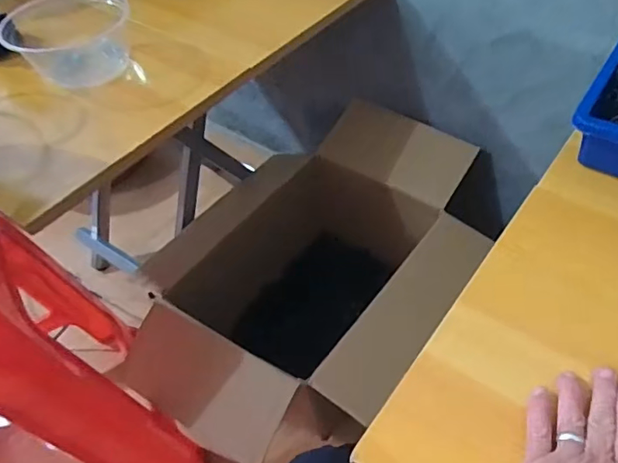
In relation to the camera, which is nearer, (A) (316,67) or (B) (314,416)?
(B) (314,416)

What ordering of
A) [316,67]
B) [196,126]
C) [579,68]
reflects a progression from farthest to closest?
[316,67] → [196,126] → [579,68]

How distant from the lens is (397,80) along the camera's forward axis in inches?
34.18

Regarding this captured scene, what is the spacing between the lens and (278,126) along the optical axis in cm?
130.1

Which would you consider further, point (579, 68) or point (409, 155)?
point (409, 155)

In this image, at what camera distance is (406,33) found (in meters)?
0.81

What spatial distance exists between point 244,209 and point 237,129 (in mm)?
504

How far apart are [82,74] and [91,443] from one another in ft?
1.44

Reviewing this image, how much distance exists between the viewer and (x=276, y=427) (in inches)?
25.43

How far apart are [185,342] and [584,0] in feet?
2.31

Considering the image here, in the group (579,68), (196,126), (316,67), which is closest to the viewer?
(579,68)

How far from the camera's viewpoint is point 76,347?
101.2 centimetres

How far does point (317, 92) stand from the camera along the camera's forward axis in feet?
3.61

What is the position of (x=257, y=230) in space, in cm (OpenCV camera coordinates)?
(-8.2, 0.1, 91.0)

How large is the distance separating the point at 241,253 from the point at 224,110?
0.55 metres

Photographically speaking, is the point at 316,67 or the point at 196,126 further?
the point at 316,67

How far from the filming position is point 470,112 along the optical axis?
32.12 inches

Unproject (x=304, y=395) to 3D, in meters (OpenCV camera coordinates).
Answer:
(-0.001, 0.210, 0.647)

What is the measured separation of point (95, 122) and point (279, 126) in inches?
28.28

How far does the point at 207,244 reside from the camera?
845 millimetres

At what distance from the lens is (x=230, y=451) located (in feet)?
2.22

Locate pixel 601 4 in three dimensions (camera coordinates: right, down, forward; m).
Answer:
(0.355, -0.274, 0.589)

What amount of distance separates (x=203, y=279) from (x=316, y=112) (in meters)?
0.48
